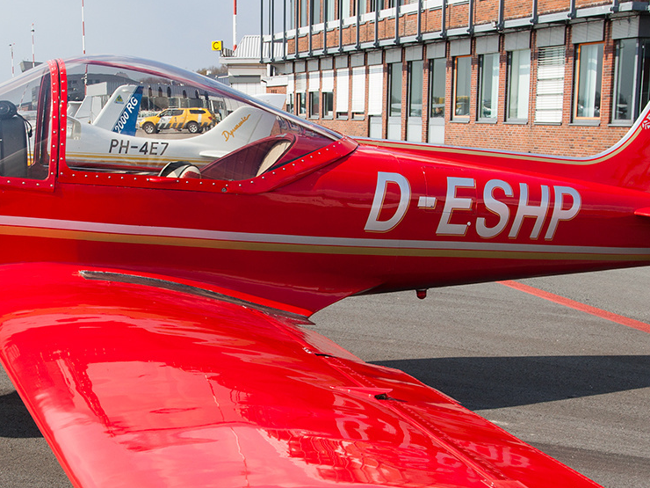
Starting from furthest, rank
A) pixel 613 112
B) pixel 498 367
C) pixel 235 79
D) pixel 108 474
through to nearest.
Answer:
pixel 235 79, pixel 613 112, pixel 498 367, pixel 108 474

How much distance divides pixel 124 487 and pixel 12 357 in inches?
51.3

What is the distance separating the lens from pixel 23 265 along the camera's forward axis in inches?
177

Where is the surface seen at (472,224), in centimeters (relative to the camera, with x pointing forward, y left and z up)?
(540, -90, 11)

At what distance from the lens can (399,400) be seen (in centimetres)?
338

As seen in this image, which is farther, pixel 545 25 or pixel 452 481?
pixel 545 25

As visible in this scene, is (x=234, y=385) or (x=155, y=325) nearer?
(x=234, y=385)

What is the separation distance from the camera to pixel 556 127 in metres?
25.9

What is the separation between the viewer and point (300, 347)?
3.94 metres

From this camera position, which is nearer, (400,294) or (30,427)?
(30,427)

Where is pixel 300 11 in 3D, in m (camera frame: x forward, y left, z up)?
(43.78, 1.35, 11.64)

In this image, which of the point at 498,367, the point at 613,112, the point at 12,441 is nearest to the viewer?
the point at 12,441

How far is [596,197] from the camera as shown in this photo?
5.89m

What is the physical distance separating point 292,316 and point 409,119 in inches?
1194

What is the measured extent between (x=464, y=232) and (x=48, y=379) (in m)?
3.05

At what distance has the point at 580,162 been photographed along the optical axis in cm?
609

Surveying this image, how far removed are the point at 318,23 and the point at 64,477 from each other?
3906 centimetres

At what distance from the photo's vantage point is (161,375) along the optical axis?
123 inches

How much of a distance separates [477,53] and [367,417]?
91.2ft

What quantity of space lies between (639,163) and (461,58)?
25118mm

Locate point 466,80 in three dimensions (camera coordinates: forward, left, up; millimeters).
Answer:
(30532, -4837, 5618)

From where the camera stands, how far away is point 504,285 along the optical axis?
991 cm

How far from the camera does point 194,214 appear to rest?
4.75 metres
